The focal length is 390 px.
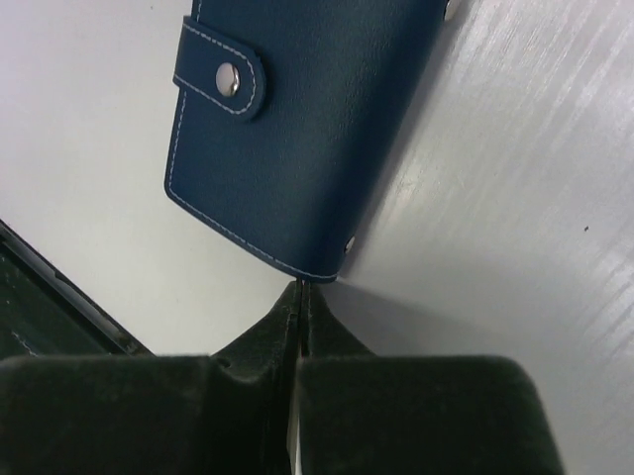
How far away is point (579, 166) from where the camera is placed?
0.099 metres

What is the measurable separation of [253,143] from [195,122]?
0.99 inches

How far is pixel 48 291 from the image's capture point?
0.897ft

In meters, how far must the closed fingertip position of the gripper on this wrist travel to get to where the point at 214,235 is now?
0.050

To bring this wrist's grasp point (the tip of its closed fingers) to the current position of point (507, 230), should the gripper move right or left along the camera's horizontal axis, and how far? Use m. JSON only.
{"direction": "right", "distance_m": 0.060}

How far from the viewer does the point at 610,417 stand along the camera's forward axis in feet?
0.370

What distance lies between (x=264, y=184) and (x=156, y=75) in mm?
78

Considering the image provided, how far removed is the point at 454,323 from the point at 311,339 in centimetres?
6.0

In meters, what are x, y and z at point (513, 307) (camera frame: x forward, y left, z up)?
(0.117, -0.059, -0.020)

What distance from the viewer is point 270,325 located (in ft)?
0.331

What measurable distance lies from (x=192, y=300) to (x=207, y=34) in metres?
0.121

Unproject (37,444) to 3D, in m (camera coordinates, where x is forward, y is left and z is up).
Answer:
(0.030, 0.022, -0.016)

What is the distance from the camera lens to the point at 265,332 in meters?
0.095

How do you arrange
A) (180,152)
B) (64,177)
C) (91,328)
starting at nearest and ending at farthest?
(180,152) < (64,177) < (91,328)

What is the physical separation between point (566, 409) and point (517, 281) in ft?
0.143

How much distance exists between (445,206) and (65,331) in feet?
0.910

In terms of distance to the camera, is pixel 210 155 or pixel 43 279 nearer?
pixel 210 155

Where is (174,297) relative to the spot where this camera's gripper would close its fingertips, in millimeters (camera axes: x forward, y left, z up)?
(48, 68, -10)

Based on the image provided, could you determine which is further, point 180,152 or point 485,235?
point 180,152

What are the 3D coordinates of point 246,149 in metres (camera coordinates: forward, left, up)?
(0.126, 0.024, 0.029)

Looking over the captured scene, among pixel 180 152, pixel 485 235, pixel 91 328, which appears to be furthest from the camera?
pixel 91 328

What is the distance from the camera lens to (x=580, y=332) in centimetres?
11.0

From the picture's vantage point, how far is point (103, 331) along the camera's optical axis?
25.4cm

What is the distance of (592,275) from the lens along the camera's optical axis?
0.104 meters

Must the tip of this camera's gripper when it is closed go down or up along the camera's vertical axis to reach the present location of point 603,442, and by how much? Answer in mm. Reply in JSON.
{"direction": "down", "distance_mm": 42}

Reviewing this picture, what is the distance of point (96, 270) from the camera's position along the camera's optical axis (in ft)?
0.744

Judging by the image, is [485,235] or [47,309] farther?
[47,309]
